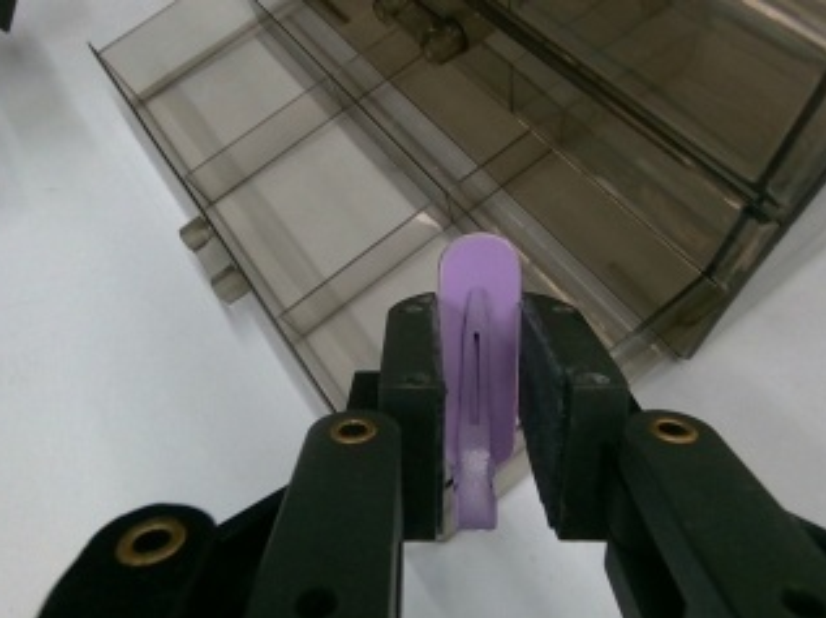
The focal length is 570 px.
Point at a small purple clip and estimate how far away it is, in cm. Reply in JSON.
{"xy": [478, 267], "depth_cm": 9.5}
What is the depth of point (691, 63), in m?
0.10
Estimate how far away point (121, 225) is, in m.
0.22
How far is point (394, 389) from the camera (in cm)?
7.5
